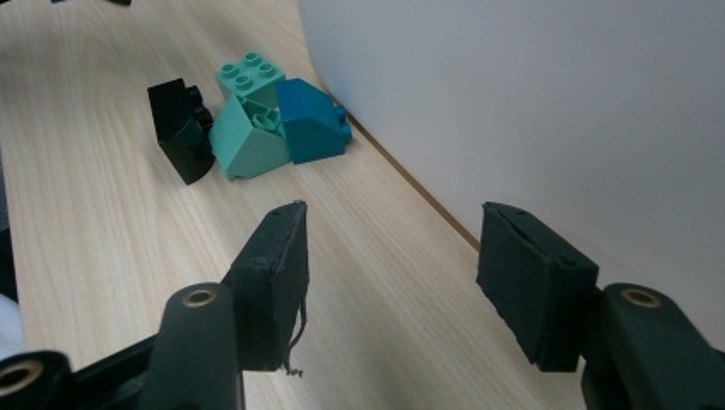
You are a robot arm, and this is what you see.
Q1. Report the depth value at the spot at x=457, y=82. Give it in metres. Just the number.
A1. 0.123

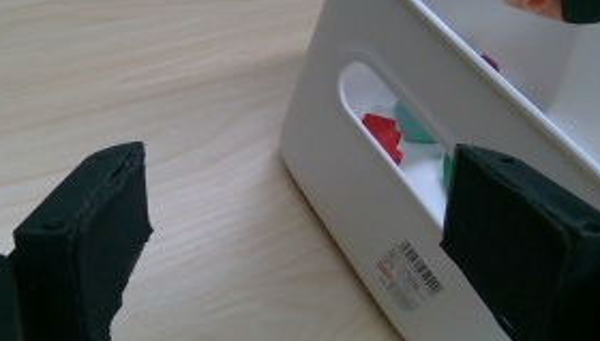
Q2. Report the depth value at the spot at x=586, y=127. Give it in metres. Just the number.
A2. 0.371

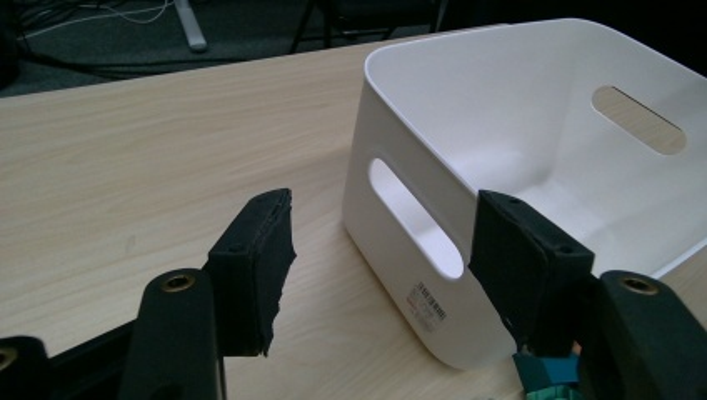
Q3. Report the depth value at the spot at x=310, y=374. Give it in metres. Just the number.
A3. 0.234

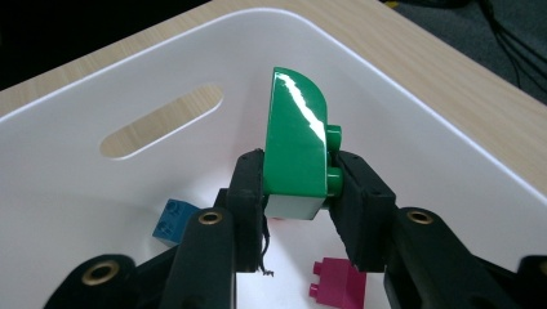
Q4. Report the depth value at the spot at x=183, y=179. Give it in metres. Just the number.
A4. 0.236

